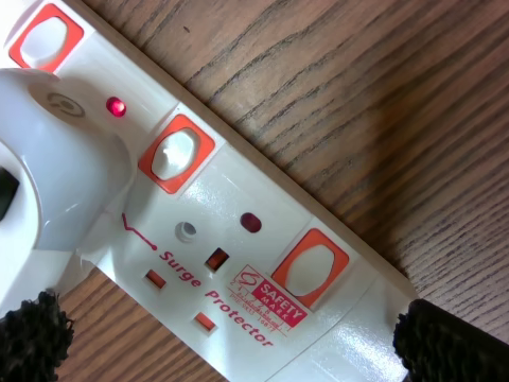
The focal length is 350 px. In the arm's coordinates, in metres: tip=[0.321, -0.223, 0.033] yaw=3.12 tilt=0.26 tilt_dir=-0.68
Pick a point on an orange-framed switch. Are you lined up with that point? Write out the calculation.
Orange-framed switch: at (314, 263)
Spot straight below the gripper: (249, 288)
Error right in the image ≈ 0.020 m
Error up in the image ≈ 0.008 m
Image right, in the arm's axes = (cos(yaw), sin(yaw)) = (cos(3.12), sin(3.12)) = (-1.000, 0.022)
Image up, in the arm's axes = (-sin(yaw), cos(yaw)) = (-0.022, -1.000)
Move = error right · image right + error up · image up = 0.020 · (-1.000, 0.022) + 0.008 · (-0.022, -1.000) = (-0.020, -0.008) m
Target = tip + move = (0.321, -0.223) + (-0.020, -0.008) = (0.301, -0.231) m
Distance to move = √((-0.020)² + (-0.008)²) = 0.022 m
Lined up (within 0.02 m)? 0.022 ≥ 0.02, so no
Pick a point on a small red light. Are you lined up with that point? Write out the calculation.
Small red light: at (117, 106)
Spot straight below the gripper: (249, 288)
Error right in the image ≈ -0.043 m
Error up in the image ≈ 0.055 m
Image right, in the arm's axes = (cos(yaw), sin(yaw)) = (cos(3.12), sin(3.12)) = (-1.000, 0.022)
Image up, in the arm's axes = (-sin(yaw), cos(yaw)) = (-0.022, -1.000)
Move = error right · image right + error up · image up = -0.043 · (-1.000, 0.022) + 0.055 · (-0.022, -1.000) = (0.042, -0.056) m
Target = tip + move = (0.321, -0.223) + (0.042, -0.056) = (0.363, -0.279) m
Distance to move = √(0.042² + (-0.056)²) = 0.070 m
Lined up (within 0.02 m)? 0.070 ≥ 0.02, so no
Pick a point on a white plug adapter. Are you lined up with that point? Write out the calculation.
White plug adapter: at (22, 126)
Spot straight below the gripper: (249, 288)
Error right in the image ≈ -0.047 m
Error up in the image ≈ 0.051 m
Image right, in the arm's axes = (cos(yaw), sin(yaw)) = (cos(3.12), sin(3.12)) = (-1.000, 0.022)
Image up, in the arm's axes = (-sin(yaw), cos(yaw)) = (-0.022, -1.000)
Move = error right · image right + error up · image up = -0.047 · (-1.000, 0.022) + 0.051 · (-0.022, -1.000) = (0.046, -0.052) m
Target = tip + move = (0.321, -0.223) + (0.046, -0.052) = (0.367, -0.275) m
Distance to move = √(0.046² + (-0.052)²) = 0.069 m
Lined up (within 0.02 m)? 0.069 ≥ 0.02, so no
